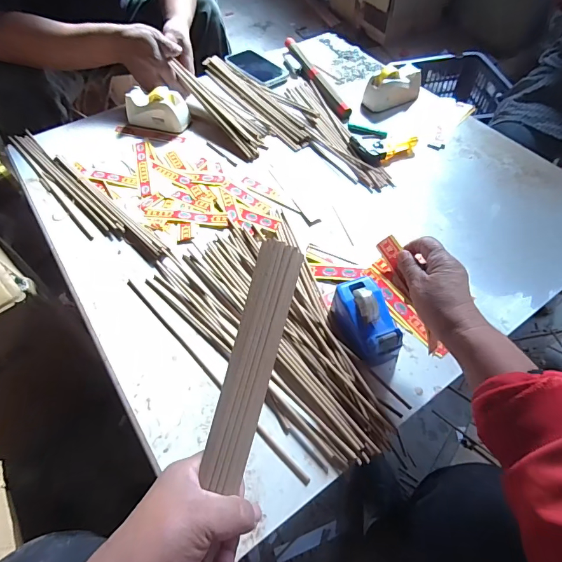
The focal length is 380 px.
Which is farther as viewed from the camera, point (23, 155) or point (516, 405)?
point (23, 155)

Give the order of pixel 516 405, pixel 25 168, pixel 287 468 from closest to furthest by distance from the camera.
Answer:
pixel 516 405 → pixel 287 468 → pixel 25 168

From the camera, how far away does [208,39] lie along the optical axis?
3.226 feet

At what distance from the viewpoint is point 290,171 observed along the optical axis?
67.5 cm

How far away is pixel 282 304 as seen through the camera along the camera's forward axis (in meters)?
0.29

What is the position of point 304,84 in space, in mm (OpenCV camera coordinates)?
(50, -422, 823)

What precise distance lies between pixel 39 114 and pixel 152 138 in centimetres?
32.0

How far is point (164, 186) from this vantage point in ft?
2.12

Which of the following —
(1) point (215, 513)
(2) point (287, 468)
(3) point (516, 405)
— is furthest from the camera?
(2) point (287, 468)

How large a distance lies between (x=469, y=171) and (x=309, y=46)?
0.51 metres

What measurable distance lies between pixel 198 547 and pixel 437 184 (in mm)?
628

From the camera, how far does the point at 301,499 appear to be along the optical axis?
1.289 feet

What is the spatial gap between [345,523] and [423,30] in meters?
1.93

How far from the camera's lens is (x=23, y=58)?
0.77 m

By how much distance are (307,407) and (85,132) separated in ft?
2.18

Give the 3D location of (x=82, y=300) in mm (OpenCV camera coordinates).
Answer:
(-272, 27, 524)

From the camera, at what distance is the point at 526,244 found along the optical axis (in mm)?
585

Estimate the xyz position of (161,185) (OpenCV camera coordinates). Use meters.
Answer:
(-0.203, -0.161, 0.649)

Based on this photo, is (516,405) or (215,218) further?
(215,218)

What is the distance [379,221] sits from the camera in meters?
0.61

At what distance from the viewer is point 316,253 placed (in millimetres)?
565

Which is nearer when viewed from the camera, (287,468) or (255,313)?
(255,313)

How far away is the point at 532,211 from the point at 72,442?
3.211 feet
